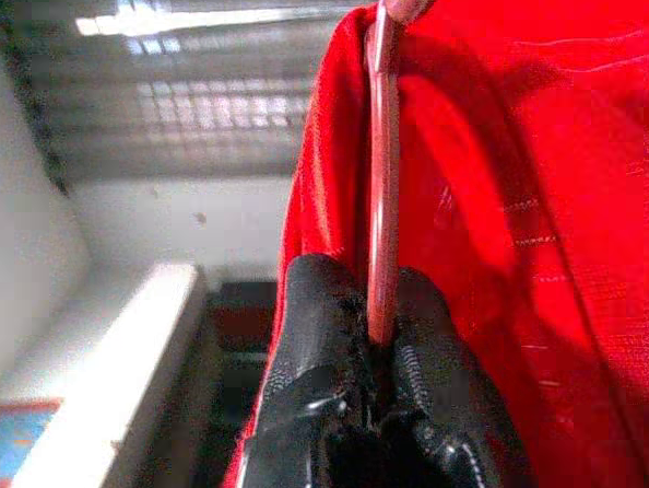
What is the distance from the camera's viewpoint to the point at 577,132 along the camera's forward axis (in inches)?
4.02

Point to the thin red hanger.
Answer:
(382,182)

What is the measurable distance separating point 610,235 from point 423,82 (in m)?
0.058

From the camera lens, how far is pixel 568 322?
0.302ft

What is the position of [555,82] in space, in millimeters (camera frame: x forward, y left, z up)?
(111, -59, 41)

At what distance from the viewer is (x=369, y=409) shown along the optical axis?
0.060m

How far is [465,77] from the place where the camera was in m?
0.114

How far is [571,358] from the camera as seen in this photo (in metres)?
0.090

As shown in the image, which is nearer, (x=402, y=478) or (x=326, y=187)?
(x=402, y=478)

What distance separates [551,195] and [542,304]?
2.6 centimetres

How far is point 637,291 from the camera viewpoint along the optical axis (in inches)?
3.40

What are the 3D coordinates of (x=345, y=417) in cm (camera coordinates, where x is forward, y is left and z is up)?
(5.7, -0.3, -2.2)

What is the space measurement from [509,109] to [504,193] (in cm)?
2.3

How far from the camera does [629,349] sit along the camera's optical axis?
84mm

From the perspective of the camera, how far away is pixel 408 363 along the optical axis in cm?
6.4

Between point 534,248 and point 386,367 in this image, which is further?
point 534,248

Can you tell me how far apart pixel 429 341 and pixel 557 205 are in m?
0.056
